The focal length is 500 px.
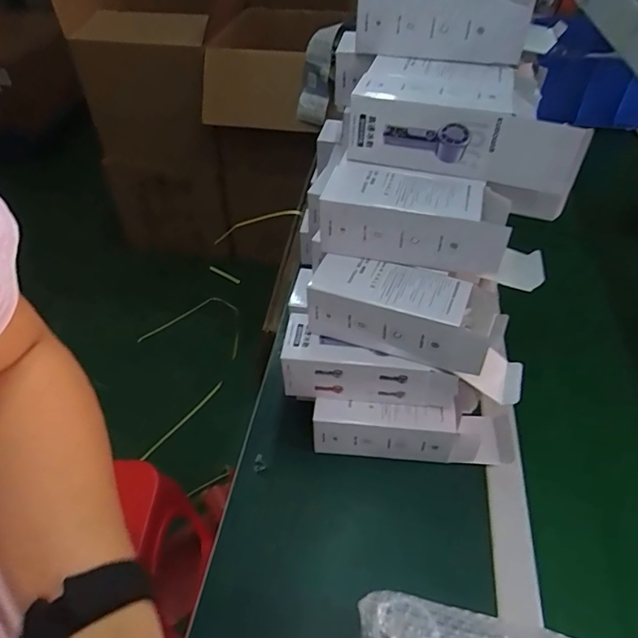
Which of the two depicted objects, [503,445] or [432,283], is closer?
[432,283]

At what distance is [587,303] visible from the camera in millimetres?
1050

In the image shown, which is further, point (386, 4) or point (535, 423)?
point (535, 423)

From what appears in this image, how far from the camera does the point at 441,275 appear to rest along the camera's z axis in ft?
1.77

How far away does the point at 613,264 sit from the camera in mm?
987

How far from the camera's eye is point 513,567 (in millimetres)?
537

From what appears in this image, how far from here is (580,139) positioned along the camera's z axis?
1.569 feet

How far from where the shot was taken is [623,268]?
97.5cm

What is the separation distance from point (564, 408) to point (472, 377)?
77.4cm

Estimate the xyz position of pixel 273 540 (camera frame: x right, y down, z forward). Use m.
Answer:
(-0.052, 0.256, 0.582)

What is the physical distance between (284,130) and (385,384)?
1.23 m

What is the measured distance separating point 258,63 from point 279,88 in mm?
89

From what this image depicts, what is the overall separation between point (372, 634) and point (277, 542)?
189mm

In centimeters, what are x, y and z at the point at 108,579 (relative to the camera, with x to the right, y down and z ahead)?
(-11.0, 13.6, 26.4)

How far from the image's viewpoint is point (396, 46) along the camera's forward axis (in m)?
0.60

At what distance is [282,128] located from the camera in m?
1.58

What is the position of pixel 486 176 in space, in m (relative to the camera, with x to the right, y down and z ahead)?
(0.177, -0.150, 0.533)

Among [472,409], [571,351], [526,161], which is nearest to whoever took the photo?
[526,161]

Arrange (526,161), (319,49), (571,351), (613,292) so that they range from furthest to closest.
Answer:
(319,49) → (571,351) → (613,292) → (526,161)

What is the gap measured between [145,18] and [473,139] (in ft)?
5.35

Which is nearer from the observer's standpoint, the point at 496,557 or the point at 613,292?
the point at 496,557

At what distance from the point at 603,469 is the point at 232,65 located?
1459mm

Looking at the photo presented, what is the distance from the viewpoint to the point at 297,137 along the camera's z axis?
5.163 feet
